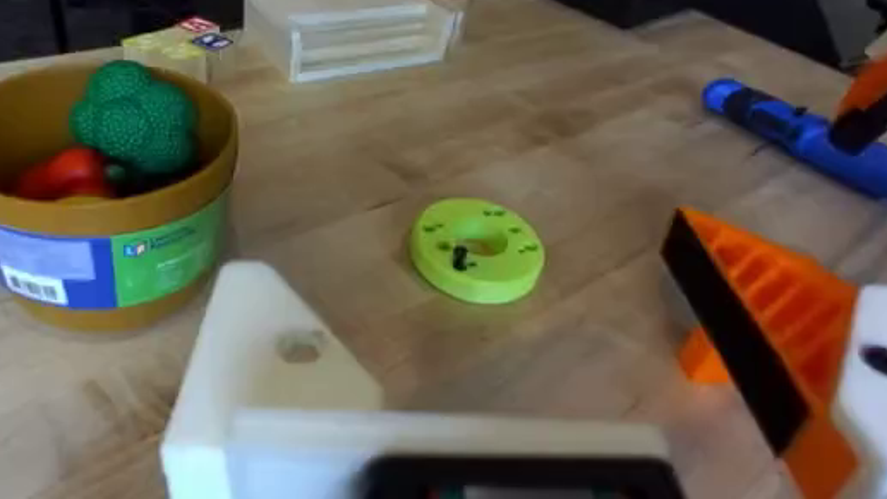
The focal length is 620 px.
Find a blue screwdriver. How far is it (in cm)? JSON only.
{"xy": [877, 172], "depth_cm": 57.1}
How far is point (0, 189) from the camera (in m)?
0.348
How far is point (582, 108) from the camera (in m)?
0.651
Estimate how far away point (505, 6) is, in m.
0.875
